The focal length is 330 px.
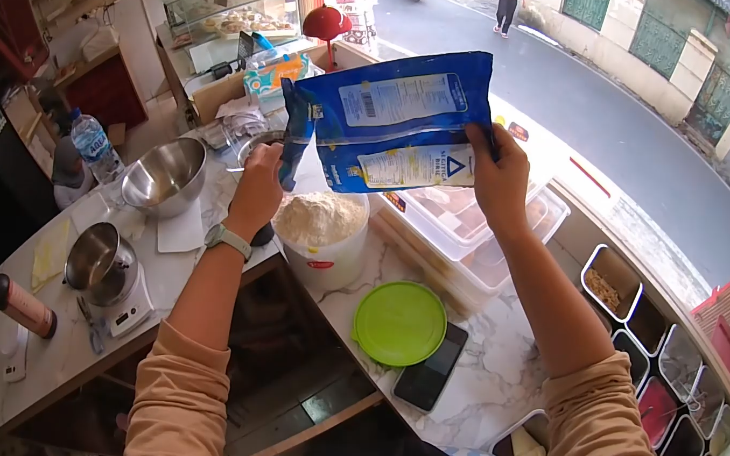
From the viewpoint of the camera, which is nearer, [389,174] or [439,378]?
[389,174]

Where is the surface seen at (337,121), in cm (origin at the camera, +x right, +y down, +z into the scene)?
(-3.5, -13.7, 40.9)

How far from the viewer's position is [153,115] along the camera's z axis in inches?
91.95

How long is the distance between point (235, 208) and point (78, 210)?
0.76m

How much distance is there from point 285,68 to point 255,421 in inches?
50.25

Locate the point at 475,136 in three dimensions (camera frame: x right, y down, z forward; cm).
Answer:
(12.0, -10.0, 33.8)

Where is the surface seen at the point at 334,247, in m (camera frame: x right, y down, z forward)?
(-0.047, 0.029, 0.502)

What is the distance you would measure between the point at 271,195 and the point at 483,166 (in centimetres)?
25.8

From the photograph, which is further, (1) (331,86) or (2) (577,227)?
(2) (577,227)

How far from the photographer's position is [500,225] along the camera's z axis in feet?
1.05

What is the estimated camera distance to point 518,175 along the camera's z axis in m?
0.31

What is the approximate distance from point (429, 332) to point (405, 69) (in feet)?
1.38

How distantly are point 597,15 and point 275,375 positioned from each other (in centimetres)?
771.4

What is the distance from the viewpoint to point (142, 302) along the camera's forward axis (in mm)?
557

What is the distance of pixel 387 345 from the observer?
1.764 ft

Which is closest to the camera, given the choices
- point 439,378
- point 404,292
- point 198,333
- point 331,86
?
point 198,333

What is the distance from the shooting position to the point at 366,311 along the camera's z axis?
58.3 centimetres

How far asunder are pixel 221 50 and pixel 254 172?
108.4cm

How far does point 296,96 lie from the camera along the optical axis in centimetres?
41.1

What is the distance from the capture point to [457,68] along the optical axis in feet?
0.95

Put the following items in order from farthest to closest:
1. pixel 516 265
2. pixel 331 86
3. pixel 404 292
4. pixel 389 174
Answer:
pixel 404 292
pixel 389 174
pixel 331 86
pixel 516 265

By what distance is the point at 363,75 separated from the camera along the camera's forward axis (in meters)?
0.35

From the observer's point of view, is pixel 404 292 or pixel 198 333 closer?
pixel 198 333
